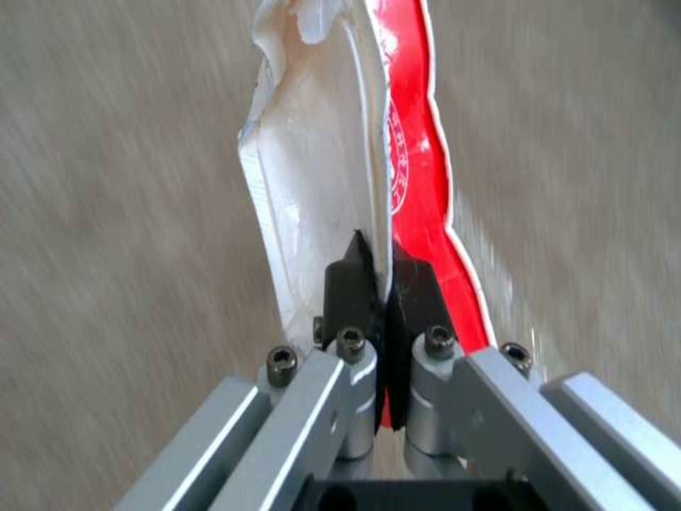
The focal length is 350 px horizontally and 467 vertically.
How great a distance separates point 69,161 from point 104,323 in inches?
4.89

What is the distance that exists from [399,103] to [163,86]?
1.023ft

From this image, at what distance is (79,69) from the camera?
1.126ft

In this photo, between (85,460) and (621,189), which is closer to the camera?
(85,460)

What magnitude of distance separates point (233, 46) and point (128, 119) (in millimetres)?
139

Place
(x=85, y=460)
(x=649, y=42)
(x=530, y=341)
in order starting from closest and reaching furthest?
(x=85, y=460), (x=530, y=341), (x=649, y=42)

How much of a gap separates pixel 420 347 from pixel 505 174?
1.508ft

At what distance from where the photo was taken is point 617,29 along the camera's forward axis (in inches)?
29.89

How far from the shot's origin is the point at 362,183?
0.123 m

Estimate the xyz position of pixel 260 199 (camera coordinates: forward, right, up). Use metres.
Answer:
(0.149, -0.035, 0.019)

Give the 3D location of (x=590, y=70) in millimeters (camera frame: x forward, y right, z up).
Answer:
(664, 482, 272)

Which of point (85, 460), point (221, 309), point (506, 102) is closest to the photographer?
point (85, 460)

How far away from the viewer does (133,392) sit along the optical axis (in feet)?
0.886

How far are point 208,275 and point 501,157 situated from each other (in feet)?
1.359

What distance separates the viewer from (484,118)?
515 mm

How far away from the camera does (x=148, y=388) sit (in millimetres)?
274

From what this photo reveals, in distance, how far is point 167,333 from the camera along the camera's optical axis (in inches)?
11.45

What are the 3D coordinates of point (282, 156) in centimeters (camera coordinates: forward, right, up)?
(14.7, -2.5, 3.2)

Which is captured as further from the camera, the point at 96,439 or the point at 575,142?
the point at 575,142

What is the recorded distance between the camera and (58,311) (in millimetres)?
272

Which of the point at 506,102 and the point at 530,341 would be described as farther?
the point at 506,102

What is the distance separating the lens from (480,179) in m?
0.469

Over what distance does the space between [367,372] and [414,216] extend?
0.285ft
